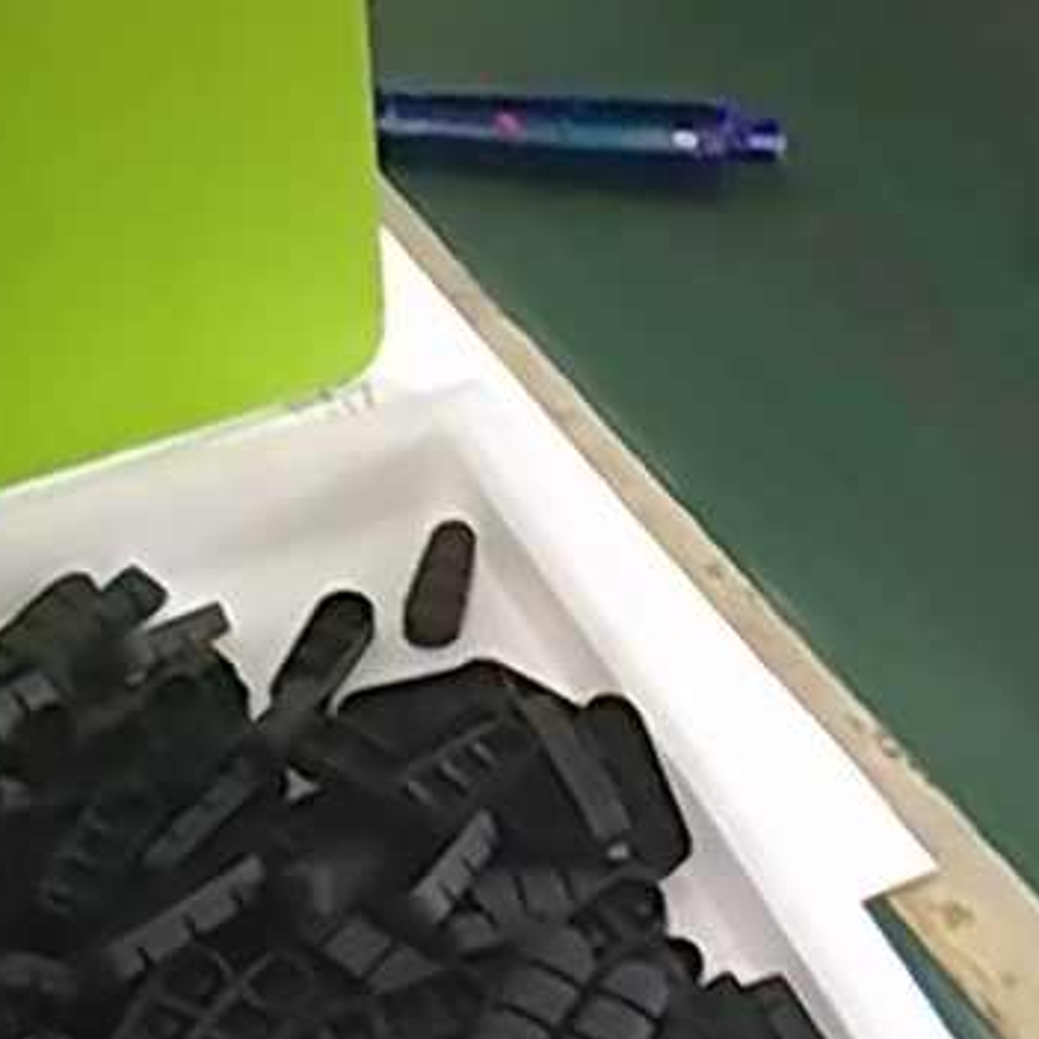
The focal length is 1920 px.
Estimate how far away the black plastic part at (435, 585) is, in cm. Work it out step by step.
Opposite edges: (457, 519), (424, 651)
Actual size ≈ 4.0 cm
Apparent size = √((457 − 424)² + (651 − 519)²) = 136 px
Depth = focal length × actual size / apparent size = 1920 × 4.0 / 136 = 56.5 cm
